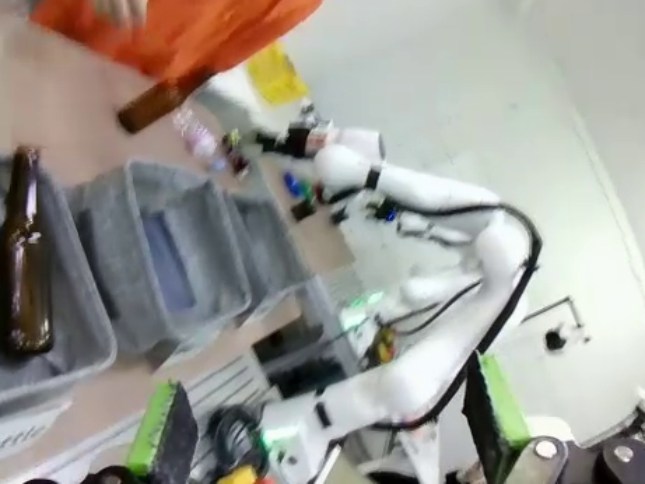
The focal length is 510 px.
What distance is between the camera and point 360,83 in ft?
11.97

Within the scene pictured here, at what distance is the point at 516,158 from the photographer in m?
3.43

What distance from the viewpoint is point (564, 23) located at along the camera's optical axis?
2644mm

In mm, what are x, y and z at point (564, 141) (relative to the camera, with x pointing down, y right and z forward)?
(-717, 1742, 3322)

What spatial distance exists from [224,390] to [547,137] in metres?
3.15

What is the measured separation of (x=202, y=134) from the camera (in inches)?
40.93

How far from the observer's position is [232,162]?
1266 mm

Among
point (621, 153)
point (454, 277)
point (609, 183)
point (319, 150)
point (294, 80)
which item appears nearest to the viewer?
point (319, 150)

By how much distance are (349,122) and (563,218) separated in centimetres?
172.6

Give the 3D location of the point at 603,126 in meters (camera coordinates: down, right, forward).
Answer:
(-0.747, 1.829, 2.894)

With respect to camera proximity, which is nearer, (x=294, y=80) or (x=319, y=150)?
(x=319, y=150)

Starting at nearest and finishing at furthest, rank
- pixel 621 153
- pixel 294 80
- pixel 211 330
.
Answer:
pixel 211 330 < pixel 294 80 < pixel 621 153

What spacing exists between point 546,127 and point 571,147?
0.761 ft

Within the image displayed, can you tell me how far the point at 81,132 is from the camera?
68.2cm

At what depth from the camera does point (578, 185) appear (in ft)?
10.93

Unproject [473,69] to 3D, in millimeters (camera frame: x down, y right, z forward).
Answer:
(-1249, 1101, 3432)

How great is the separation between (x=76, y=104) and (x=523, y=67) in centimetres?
338.1

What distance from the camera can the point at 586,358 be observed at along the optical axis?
3.42 m

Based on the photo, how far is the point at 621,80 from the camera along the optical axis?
236.2 cm

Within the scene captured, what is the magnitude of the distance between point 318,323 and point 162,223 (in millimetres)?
1416

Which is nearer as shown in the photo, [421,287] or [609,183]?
[421,287]

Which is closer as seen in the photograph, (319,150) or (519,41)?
(319,150)

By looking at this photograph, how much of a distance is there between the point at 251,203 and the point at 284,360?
4.167 ft
